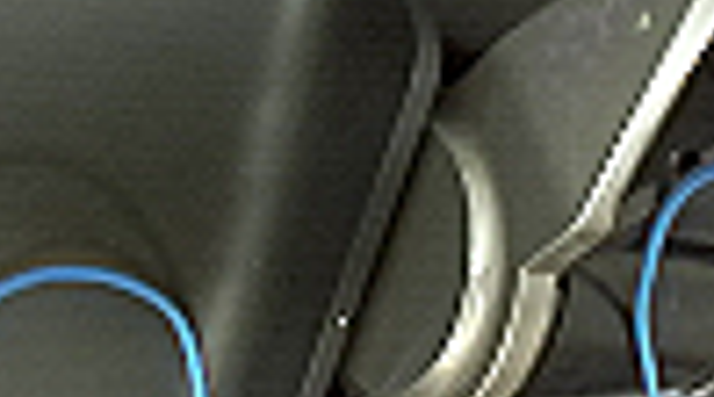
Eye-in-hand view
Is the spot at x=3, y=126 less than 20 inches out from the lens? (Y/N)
Y
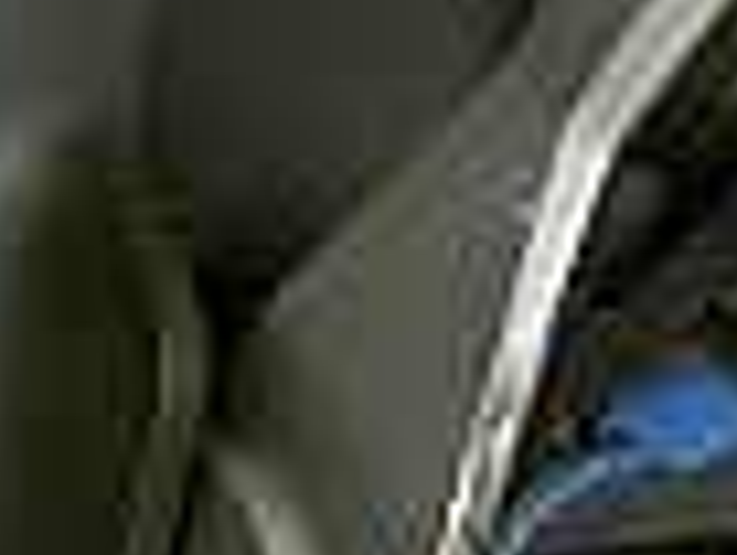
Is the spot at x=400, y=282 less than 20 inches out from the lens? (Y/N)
Y
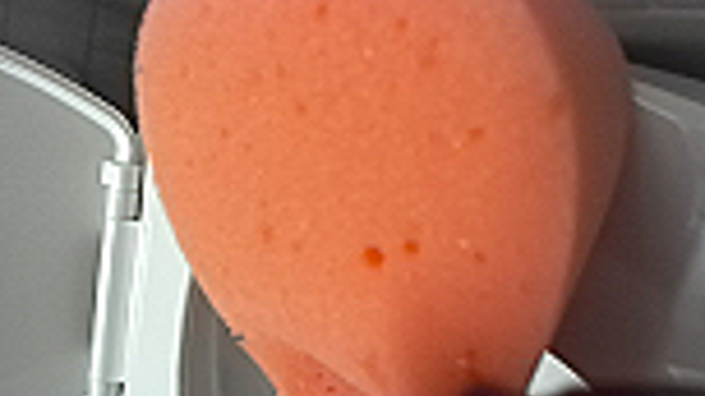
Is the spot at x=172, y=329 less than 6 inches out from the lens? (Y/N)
N
